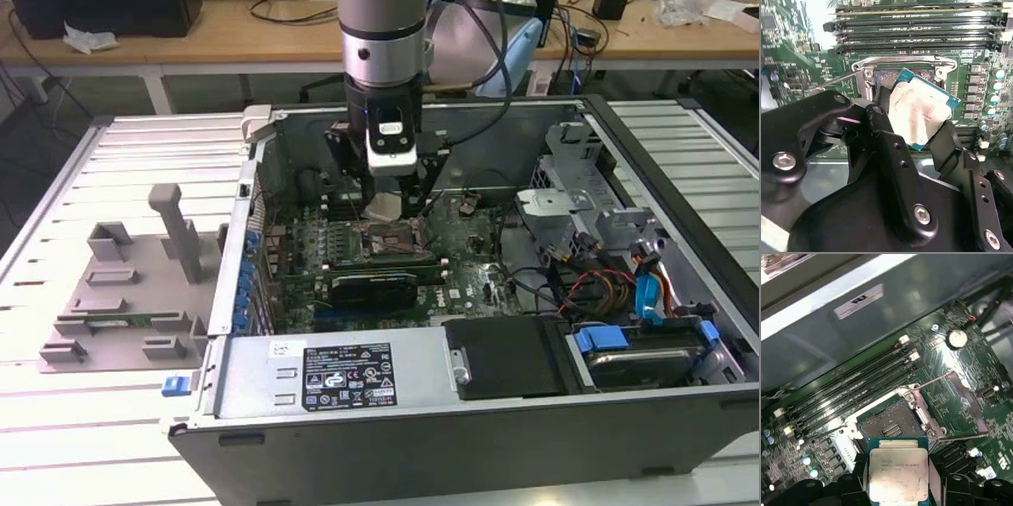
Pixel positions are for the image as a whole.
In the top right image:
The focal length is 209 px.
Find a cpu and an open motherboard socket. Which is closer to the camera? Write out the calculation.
Cpu: at (922, 113), depth ≈ 14.9 cm
Open motherboard socket: at (889, 77), depth ≈ 20.6 cm
Compare the depths: 14.9 < 20.6
Answer: cpu
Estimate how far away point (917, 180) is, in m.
0.08
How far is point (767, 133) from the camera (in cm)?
6.8
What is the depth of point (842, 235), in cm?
5.5
